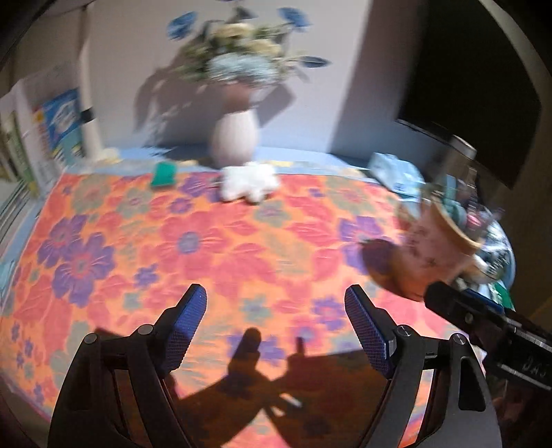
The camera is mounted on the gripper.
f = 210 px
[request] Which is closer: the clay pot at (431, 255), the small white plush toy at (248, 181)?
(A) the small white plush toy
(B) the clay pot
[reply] B
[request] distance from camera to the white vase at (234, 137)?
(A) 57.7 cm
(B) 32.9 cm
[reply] B
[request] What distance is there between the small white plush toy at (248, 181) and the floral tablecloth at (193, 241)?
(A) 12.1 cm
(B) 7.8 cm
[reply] A
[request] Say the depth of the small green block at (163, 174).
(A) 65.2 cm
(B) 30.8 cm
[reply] B
